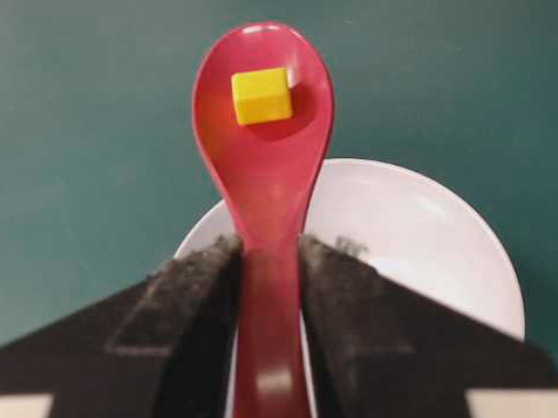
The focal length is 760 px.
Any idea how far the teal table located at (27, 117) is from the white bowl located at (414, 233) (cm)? 26.8 centimeters.
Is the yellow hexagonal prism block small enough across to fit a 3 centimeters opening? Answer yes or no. Yes.
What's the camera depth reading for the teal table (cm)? 48.1 centimeters.
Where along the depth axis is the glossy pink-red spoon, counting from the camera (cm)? 17.8 centimeters.
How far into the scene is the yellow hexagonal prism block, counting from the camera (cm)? 17.9 centimeters.
